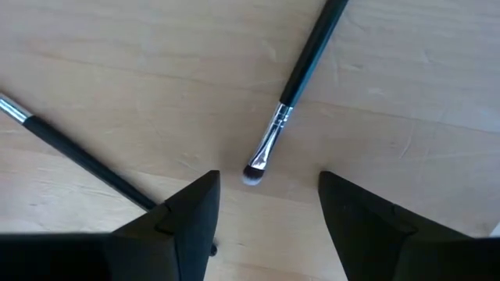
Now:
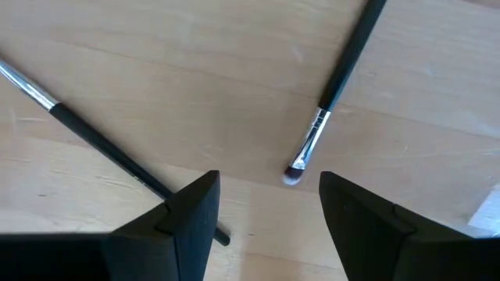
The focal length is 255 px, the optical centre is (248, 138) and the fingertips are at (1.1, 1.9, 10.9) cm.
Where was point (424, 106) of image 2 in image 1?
[424, 102]
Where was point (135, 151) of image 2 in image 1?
[111, 160]
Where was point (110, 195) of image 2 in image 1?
[95, 204]
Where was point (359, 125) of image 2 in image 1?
[345, 126]
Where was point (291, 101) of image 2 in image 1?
[265, 103]
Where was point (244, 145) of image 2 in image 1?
[218, 151]
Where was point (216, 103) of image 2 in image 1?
[187, 108]
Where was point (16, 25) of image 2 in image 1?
out of view
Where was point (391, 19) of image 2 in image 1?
[370, 3]
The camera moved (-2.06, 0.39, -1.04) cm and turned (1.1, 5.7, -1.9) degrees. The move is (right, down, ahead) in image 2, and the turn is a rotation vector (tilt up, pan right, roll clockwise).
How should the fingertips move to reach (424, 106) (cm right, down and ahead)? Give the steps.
In image 1: (424, 102)
Lens distortion: small
Without the rotation = (424, 102) rotated by (-1.1, -5.7, 1.9) degrees = (389, 114)
Disparity in x = 389 − 424 = -35 px
Pixels from centre = 389 − 248 = 141 px
Depth = (focal length × move right − pixels from centre × move ahead) ÷ disparity = (255 × (-2.06) − 141 × (-1.04)) ÷ (-35) = (-525.3 − (-146.64)) ÷ (-35) = -378.66 ÷ (-35) = 10.8 cm
Right of the camera = (x − centre x) × depth ÷ focal length = (424 − 248) × 10.8 ÷ 255 = 7.5 cm
Down from the camera = (y − centre y) × depth ÷ focal length = (106 − 138) × 10.8 ÷ 255 = -1.4 cm
Offset = (right, down, depth) − fingertips = (7.5, -1.4, 10.8) − (1.1, 1.9, 10.9) = (6.4, -3.3, -0.1) cm
Between the fingers? no
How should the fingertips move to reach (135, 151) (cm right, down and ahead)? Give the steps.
In image 1: (111, 160)
Lens distortion: small
Without the rotation = (111, 160) rotated by (-1.1, -5.7, 1.9) degrees = (75, 161)
Disparity in x = 75 − 135 = -60 px
Pixels from centre = 75 − 248 = -173 px
Depth = (focal length × move right − pixels from centre × move ahead) ÷ disparity = (255 × (-2.06) − (-173) × (-1.04)) ÷ (-60) = (-525.3 − 179.92) ÷ (-60) = -705.22 ÷ (-60) = 11.8 cm
Right of the camera = (x − centre x) × depth ÷ focal length = (135 − 248) × 11.8 ÷ 255 = -5.2 cm
Down from the camera = (y − centre y) × depth ÷ focal length = (151 − 138) × 11.8 ÷ 255 = 0.6 cm
Offset = (right, down, depth) − fingertips = (-5.2, 0.6, 11.8) − (1.1, 1.9, 10.9) = (-6.3, -1.3, 0.9) cm
Between the fingers? no
